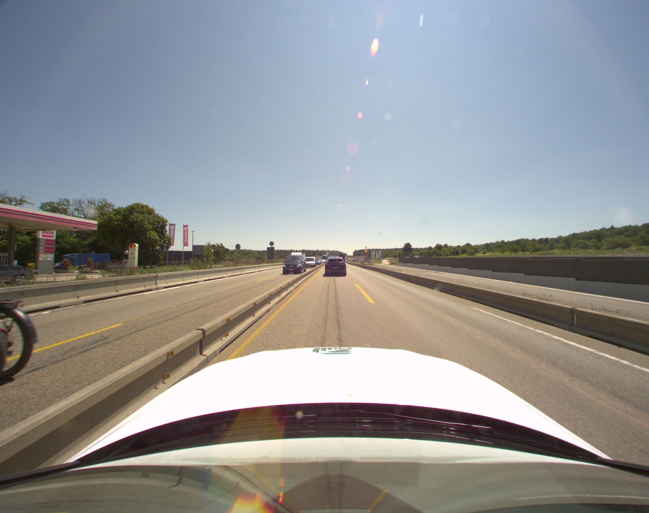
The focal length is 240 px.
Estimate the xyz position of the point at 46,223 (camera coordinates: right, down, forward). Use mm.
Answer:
(-21395, -2382, 18406)

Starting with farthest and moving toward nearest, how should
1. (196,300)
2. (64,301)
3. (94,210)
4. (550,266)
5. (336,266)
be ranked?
(94,210) > (550,266) > (336,266) > (196,300) > (64,301)

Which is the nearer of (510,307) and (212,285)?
(510,307)

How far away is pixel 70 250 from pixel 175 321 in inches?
2254

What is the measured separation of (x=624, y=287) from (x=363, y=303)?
43.2 m

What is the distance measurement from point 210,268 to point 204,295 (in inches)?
328

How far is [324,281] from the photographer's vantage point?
15.8 m

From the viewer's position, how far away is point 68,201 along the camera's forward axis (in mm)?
46448

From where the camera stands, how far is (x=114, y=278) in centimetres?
998

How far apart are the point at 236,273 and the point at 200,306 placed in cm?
1520

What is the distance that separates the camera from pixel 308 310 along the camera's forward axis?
23.1 ft

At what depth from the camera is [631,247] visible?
74.6m

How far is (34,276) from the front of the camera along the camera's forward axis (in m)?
2.81

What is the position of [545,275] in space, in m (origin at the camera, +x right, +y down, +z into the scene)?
(38.32, 3.57, 42.95)

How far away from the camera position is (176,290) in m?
12.2

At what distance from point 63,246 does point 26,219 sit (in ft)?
119

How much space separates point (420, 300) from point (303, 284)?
23.8ft

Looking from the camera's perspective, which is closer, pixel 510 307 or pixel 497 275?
pixel 510 307

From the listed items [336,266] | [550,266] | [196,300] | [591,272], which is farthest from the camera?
[550,266]

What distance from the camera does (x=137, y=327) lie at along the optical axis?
18.3 ft

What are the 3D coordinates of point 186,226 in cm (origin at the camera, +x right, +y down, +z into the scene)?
(-2731, -542, 4642)

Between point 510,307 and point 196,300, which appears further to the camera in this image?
point 196,300

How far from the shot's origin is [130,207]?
38538mm
